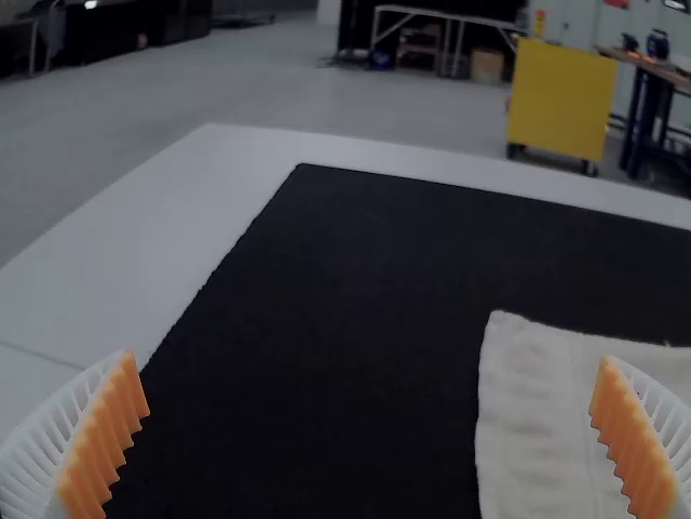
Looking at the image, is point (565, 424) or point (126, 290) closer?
point (565, 424)

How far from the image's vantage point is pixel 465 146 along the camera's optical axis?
3978 mm

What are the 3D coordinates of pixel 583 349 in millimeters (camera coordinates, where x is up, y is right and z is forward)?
(-71, 189, 502)

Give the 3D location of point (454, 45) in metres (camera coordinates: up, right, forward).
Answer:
(2.763, 1.008, 6.848)

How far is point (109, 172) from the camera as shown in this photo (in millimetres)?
3017

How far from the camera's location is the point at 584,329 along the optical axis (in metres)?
0.536

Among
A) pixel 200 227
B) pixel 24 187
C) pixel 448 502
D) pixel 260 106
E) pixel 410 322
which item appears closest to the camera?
pixel 448 502

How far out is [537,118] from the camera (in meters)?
3.656

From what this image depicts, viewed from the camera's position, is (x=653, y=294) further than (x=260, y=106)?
No

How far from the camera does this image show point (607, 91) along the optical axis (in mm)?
3373

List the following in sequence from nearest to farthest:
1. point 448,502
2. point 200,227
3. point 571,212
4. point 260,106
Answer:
point 448,502, point 200,227, point 571,212, point 260,106

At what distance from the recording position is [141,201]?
2.375 feet

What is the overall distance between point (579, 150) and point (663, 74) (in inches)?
32.99

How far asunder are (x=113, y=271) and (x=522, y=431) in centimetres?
41.2

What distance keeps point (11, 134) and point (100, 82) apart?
6.050ft

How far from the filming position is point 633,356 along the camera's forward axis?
0.494 meters

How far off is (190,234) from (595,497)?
50.4 centimetres

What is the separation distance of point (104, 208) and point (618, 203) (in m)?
0.807

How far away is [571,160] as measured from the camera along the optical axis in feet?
13.154

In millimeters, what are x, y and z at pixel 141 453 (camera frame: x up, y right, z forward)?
(-117, -148, 340)

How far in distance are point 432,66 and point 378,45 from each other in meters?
0.701

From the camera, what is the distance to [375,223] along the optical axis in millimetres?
708

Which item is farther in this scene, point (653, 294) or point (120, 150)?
point (120, 150)
